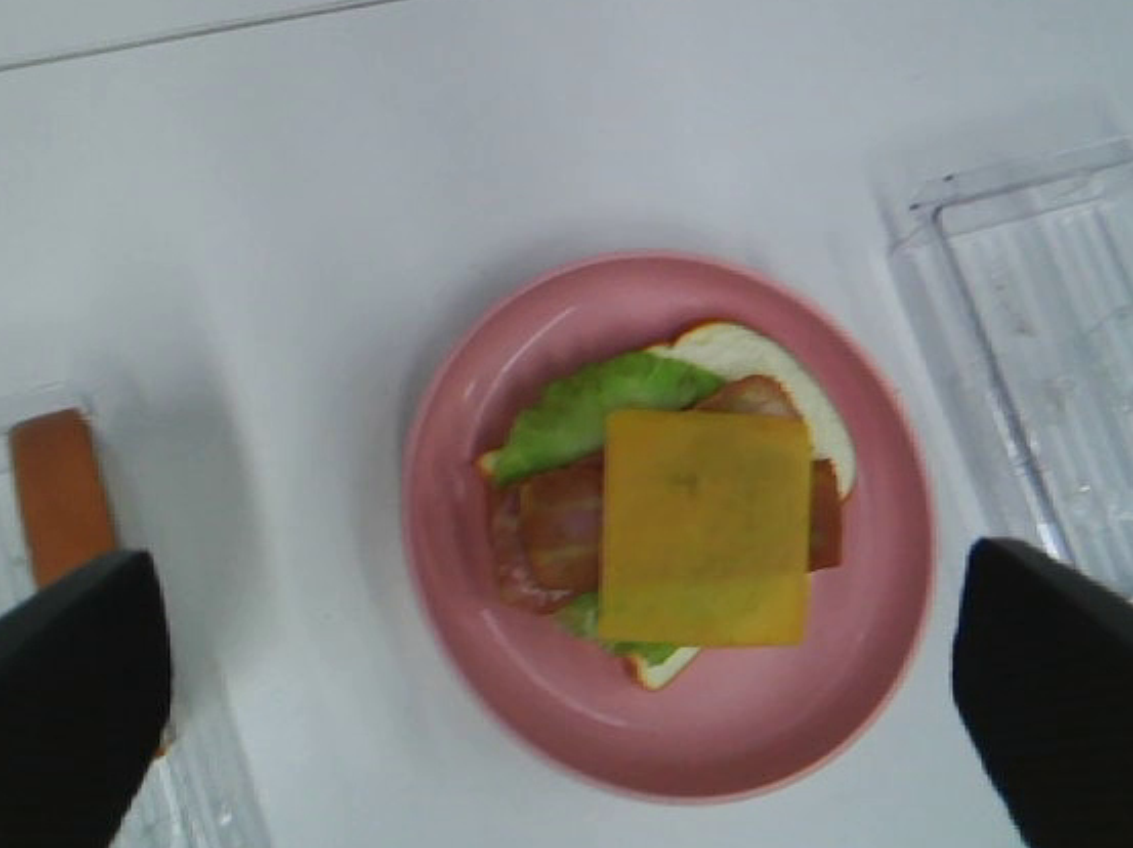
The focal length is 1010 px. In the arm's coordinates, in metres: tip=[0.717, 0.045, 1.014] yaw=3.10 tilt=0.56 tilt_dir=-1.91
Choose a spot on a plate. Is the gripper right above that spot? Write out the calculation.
Plate: pixel (750, 717)
Spot straight below the gripper: (416, 555)
Offset right in the image ~ 0.132 m
Offset up in the image ~ -0.061 m
Image right, in the arm's axes = (cos(yaw), sin(yaw)) = (cos(3.10), sin(3.10)) = (-0.999, 0.042)
Image up, in the arm's axes = (-sin(yaw), cos(yaw)) = (-0.042, -0.999)
Move = offset right * image right + offset up * image up = 0.132 * (-0.999, 0.042) + (-0.061) * (-0.042, -0.999) = (-0.129, 0.066) m
Goal = tip + move = (0.717, 0.045) + (-0.129, 0.066) = (0.588, 0.111) m
Length of the move = sqrt((-0.129)**2 + 0.066**2) = 0.145 m
Lined up (within 0.02 m)? 0.145 >= 0.02, so no
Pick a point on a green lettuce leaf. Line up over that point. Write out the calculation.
Green lettuce leaf: pixel (558, 431)
Spot straight below the gripper: (416, 555)
Offset right in the image ~ 0.052 m
Offset up in the image ~ 0.046 m
Image right, in the arm's axes = (cos(yaw), sin(yaw)) = (cos(3.10), sin(3.10)) = (-0.999, 0.042)
Image up, in the arm's axes = (-sin(yaw), cos(yaw)) = (-0.042, -0.999)
Move = offset right * image right + offset up * image up = 0.052 * (-0.999, 0.042) + 0.046 * (-0.042, -0.999) = (-0.054, -0.044) m
Goal = tip + move = (0.717, 0.045) + (-0.054, -0.044) = (0.663, 0.001) m
Length of the move = sqrt((-0.054)**2 + (-0.044)**2) = 0.070 m
Lined up before moving (within 0.02 m)? 0.070 >= 0.02, so no
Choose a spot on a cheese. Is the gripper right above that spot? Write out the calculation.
Cheese: pixel (709, 488)
Spot straight below the gripper: (416, 555)
Offset right in the image ~ 0.109 m
Offset up in the image ~ 0.026 m
Image right, in the arm's axes = (cos(yaw), sin(yaw)) = (cos(3.10), sin(3.10)) = (-0.999, 0.042)
Image up, in the arm's axes = (-sin(yaw), cos(yaw)) = (-0.042, -0.999)
Move = offset right * image right + offset up * image up = 0.109 * (-0.999, 0.042) + 0.026 * (-0.042, -0.999) = (-0.110, -0.021) m
Goal = tip + move = (0.717, 0.045) + (-0.110, -0.021) = (0.607, 0.024) m
Length of the move = sqrt((-0.110)**2 + (-0.021)**2) = 0.112 m
Lined up (within 0.02 m)? 0.112 >= 0.02, so no
